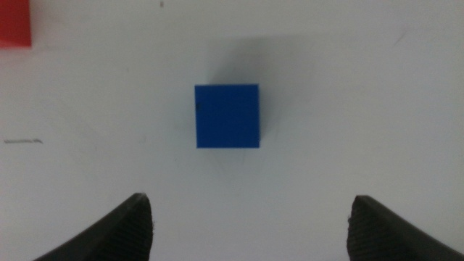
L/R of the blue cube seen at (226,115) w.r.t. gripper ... left
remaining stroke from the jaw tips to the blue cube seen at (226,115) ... 151 mm
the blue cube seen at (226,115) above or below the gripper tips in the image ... above
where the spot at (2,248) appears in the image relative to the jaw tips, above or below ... below
